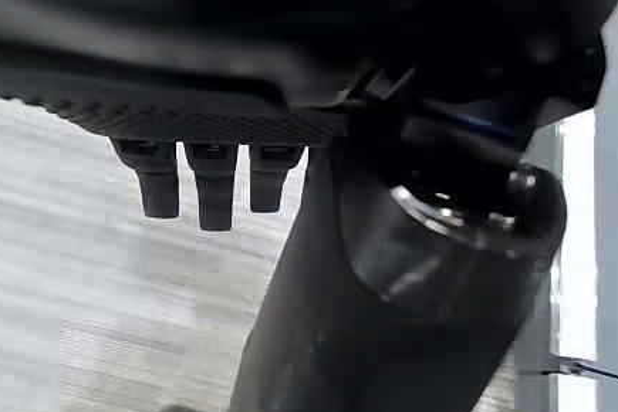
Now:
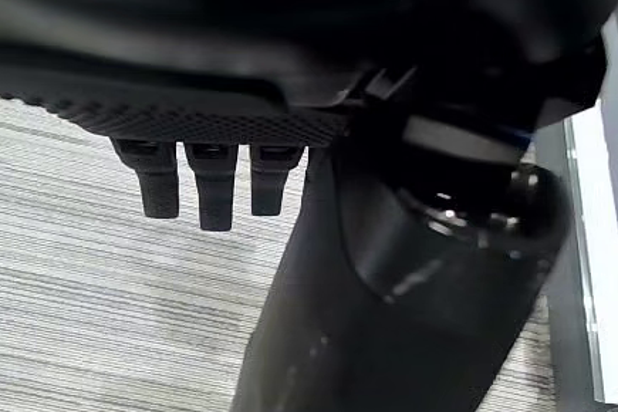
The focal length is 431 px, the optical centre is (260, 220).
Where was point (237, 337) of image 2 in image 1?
[217, 280]
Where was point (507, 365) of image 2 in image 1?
hidden
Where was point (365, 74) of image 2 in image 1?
on the gripper
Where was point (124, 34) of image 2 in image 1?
on the gripper
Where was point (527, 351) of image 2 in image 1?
hidden
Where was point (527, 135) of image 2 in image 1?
on the gripper
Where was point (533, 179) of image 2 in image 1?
on the gripper
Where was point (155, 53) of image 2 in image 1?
on the gripper
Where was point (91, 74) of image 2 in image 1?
on the gripper
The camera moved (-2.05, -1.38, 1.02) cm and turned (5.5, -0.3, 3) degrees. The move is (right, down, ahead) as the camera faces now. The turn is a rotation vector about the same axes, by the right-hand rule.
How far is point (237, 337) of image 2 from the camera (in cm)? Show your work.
In image 1: (217, 280)
Lens distortion: small
Corrected for the turn = (217, 280) rotated by (-5.5, 0.3, -3) degrees = (223, 325)
Shift in x = 223 - 237 = -14 px
Pixels from centre = 223 - 260 = -37 px
Depth = (focal length × move right - pixels from centre × move ahead) / shift = (431 × (-2.05) - (-37) × 1.02) / (-14) = (-883.55 - (-37.74)) / (-14) = -845.81 / (-14) = 60.4 cm
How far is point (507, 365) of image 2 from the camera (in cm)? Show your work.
In image 1: hidden, so can't triangulate
Estimated depth ≈ 61.8 cm
